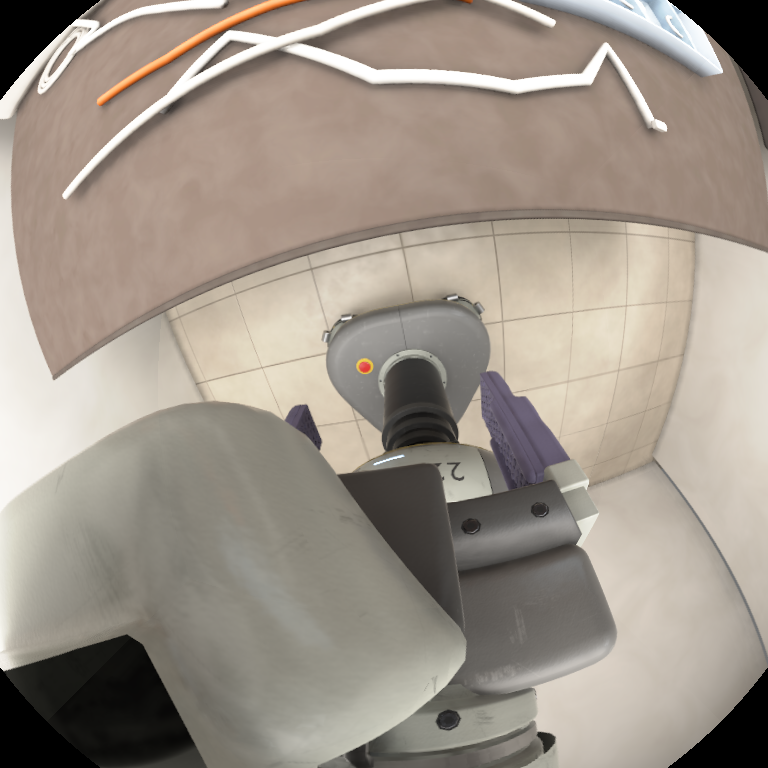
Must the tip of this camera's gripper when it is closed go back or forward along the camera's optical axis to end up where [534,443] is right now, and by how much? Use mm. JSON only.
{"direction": "back", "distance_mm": 67}

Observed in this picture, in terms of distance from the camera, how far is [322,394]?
1.16 meters

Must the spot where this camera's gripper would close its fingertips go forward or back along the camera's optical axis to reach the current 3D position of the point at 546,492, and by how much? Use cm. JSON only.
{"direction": "back", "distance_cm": 9.5}

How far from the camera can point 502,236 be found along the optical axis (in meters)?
0.84

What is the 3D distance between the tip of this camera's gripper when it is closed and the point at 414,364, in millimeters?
581

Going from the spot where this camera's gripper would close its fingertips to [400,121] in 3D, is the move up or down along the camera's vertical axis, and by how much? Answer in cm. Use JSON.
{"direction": "up", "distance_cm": 25.0}

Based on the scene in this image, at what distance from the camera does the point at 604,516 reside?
4.031 feet

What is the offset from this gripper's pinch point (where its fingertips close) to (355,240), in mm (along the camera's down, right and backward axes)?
(-145, -33, -82)

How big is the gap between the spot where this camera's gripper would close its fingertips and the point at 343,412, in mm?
1059

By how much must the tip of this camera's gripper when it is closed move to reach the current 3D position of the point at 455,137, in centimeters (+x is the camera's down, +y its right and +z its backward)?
(-23.7, 5.8, -3.0)

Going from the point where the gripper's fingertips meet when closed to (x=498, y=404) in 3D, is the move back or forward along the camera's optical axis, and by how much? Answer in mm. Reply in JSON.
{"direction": "back", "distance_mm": 40}

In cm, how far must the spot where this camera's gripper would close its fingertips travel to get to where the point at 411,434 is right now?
37.2

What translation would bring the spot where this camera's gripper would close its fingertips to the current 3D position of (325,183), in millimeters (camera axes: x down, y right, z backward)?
(-196, -59, -55)

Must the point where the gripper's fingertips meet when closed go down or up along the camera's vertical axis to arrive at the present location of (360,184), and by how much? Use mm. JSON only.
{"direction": "up", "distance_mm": 193}

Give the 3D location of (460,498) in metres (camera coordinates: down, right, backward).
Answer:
(0.111, 0.074, -0.257)

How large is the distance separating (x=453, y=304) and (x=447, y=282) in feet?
0.78

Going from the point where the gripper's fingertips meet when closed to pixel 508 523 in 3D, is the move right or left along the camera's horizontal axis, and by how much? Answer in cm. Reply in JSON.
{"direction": "right", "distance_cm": 2.3}

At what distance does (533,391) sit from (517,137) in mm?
1114

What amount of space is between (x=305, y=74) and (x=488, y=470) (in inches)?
17.81

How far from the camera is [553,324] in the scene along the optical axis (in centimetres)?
98.4
